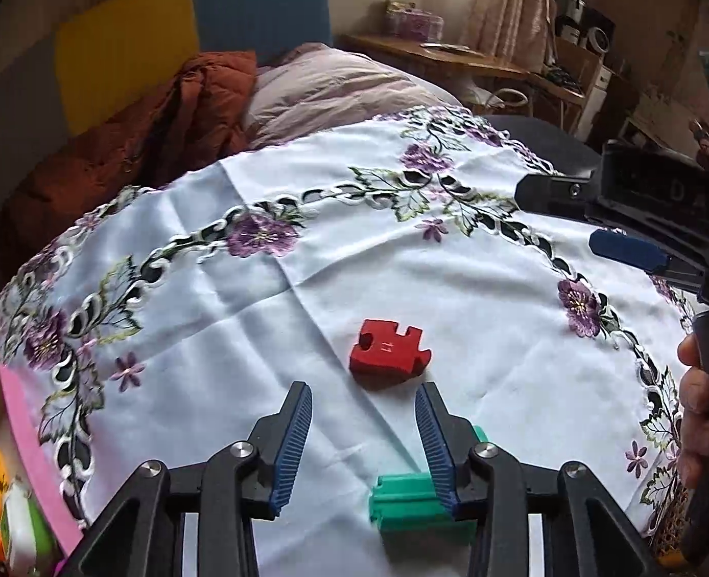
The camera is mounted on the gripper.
Which one is more in the foreground, pixel <551, 306> or pixel <339, 376>?
pixel <339, 376>
What depth does the camera see pixel <328, 374> at, in centimeters? Round it. Just the number.
19
the camera and pixel <138, 204> more than 21cm apart? (Y/N)
Y
Check whether the distance from the camera to pixel <226, 379> exceeds 40cm. (Y/N)
N
